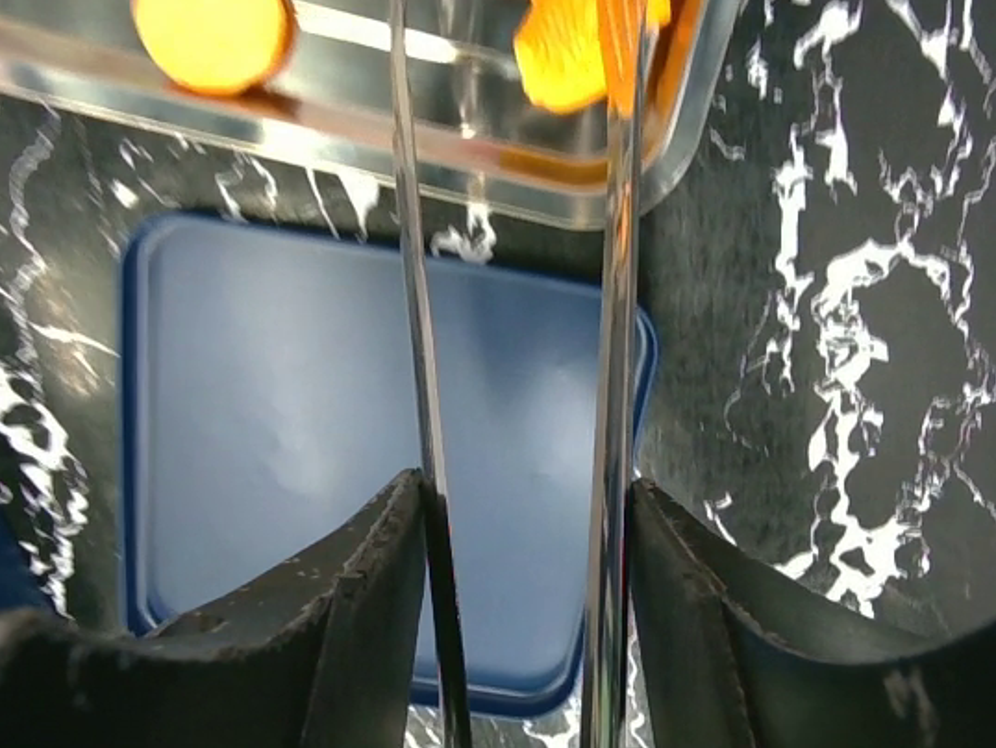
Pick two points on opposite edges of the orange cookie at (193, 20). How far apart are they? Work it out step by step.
Real size ~ 4.7 cm
Opposite edges: (134, 20), (293, 20)
Size in the image = 293 - 134 = 159 px
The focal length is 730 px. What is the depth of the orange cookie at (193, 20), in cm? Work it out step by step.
Depth = focal length * real size / size in the image = 730 * 4.7 / 159 = 21.6 cm
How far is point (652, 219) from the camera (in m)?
0.25
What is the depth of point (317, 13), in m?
0.22
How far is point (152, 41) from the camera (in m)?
0.22
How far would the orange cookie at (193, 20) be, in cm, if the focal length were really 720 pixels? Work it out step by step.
Depth = focal length * real size / size in the image = 720 * 4.7 / 159 = 21.3 cm
